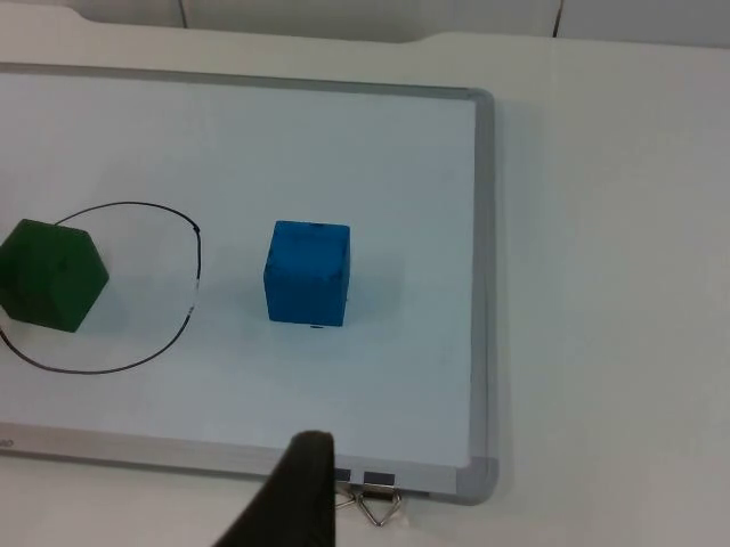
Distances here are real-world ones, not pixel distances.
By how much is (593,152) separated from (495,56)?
16.2 cm

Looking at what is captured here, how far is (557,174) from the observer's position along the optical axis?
571 mm

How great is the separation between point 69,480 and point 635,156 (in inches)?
19.28

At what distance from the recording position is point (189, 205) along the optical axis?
542 millimetres

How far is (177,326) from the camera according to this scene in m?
0.47

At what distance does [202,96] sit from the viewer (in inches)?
24.94

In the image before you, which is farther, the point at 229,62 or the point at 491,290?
the point at 229,62

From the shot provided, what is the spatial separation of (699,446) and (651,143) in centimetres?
28.8

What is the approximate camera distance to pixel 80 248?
1.473 ft

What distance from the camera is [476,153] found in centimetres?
57.9

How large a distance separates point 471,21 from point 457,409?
456 mm

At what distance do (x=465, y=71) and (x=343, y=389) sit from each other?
37.8cm

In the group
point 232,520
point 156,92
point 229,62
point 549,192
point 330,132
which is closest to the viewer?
point 232,520

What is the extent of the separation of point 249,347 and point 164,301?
0.07 metres

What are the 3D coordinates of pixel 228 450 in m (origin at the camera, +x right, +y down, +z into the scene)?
(-0.079, 0.093, 0.409)

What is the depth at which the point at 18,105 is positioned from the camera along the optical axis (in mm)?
629

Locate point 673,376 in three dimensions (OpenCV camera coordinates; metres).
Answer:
(0.197, 0.053, 0.445)

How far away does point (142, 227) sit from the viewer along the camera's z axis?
527mm

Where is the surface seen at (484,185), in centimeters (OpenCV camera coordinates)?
(9.6, -8.7, 55.5)

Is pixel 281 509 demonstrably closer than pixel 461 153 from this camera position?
Yes

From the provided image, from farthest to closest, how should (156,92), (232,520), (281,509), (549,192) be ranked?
(156,92) > (549,192) > (232,520) > (281,509)

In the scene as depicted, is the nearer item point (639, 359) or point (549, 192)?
point (639, 359)

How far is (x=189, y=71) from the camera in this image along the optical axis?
660 millimetres
